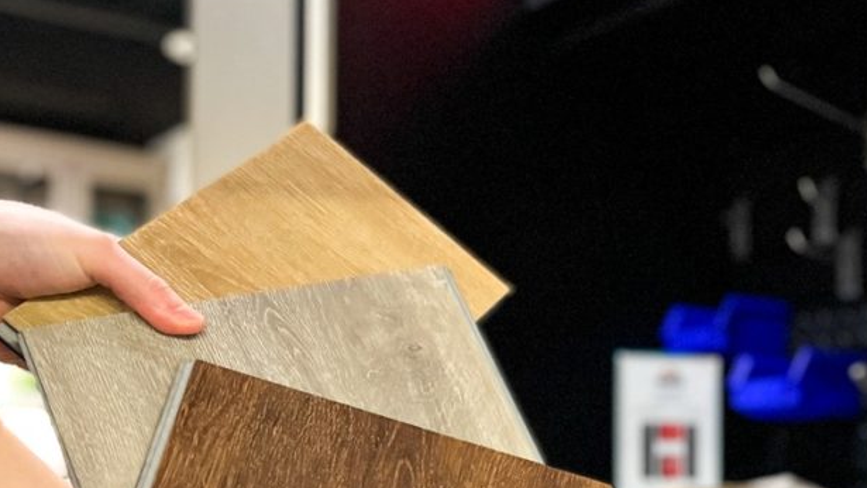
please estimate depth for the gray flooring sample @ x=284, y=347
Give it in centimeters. Roughly 76.8 cm.
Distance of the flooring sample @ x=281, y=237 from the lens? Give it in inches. 31.7 in.
